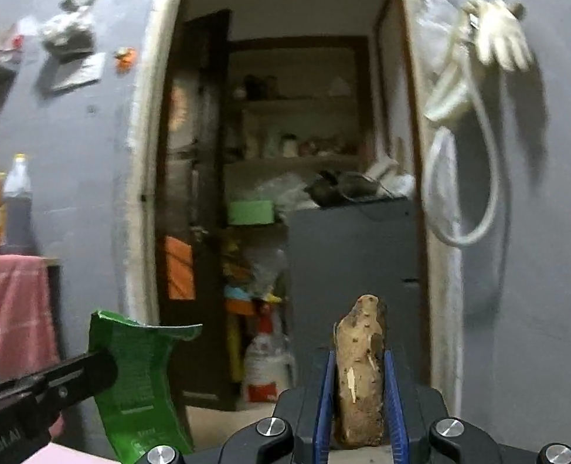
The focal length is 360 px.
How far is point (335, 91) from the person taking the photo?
2.095m

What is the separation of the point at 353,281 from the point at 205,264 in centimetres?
74.6

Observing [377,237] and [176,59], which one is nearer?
[176,59]

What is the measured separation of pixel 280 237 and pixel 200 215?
0.529 meters

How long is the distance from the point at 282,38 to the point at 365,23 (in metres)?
0.541

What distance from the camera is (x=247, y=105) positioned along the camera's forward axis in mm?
2123

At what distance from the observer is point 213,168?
165.6 centimetres

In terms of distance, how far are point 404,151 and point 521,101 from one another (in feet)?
3.304

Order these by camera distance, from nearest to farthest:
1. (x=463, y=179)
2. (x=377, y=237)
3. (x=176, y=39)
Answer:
(x=463, y=179), (x=176, y=39), (x=377, y=237)

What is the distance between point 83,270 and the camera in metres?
0.794

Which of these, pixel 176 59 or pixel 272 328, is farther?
pixel 272 328

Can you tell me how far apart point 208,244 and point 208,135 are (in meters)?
0.514

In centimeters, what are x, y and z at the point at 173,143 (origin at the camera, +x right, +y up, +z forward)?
(-55.6, 43.3, 167.8)

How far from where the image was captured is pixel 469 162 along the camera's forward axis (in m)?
0.740

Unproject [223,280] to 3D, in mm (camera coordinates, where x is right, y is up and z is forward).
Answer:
(-290, -220, 1652)

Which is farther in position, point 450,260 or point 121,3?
point 121,3

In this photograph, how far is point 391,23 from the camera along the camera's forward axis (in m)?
1.622

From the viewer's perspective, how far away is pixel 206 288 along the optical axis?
5.228 feet

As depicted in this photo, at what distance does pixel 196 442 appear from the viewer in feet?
4.034

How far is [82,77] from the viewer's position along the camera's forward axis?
825mm

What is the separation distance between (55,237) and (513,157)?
1.093 m

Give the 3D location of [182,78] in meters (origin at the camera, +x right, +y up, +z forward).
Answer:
(-0.560, 0.794, 1.711)

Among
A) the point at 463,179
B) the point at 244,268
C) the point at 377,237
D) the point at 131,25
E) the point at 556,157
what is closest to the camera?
the point at 556,157
